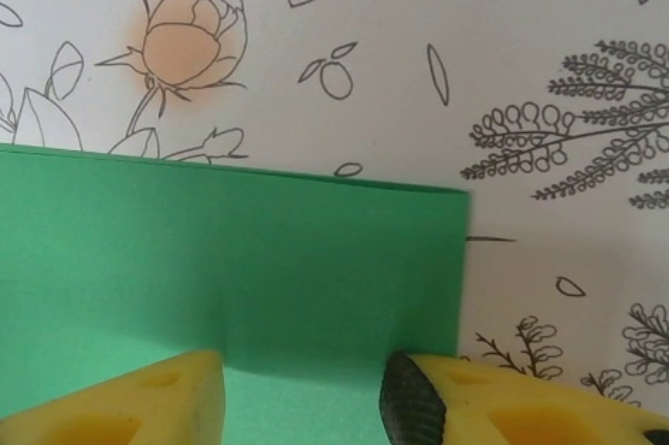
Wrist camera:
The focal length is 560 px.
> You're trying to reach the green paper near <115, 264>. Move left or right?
The answer is left.
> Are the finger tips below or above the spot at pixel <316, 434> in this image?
In the image, the finger tips are above the spot at pixel <316, 434>.
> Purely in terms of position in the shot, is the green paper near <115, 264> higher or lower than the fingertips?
The green paper near <115, 264> is higher in the shot.
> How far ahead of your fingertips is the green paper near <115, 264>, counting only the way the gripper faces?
Approximately 1.4 centimetres.
